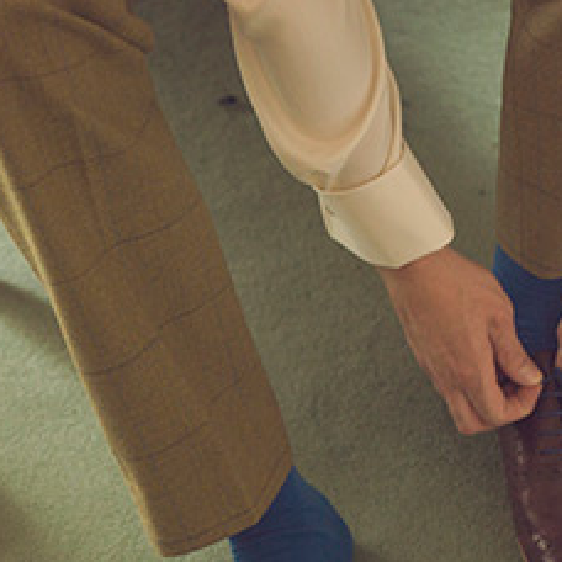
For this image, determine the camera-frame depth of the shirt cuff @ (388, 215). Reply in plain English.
867 millimetres from the camera.
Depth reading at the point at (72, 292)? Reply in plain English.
Somewhere near 786 millimetres.
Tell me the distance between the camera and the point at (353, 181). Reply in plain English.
I'd estimate 856 millimetres.
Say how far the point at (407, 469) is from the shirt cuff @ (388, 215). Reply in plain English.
About 244 millimetres apart.
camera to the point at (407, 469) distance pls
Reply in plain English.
Depth: 1058 millimetres.
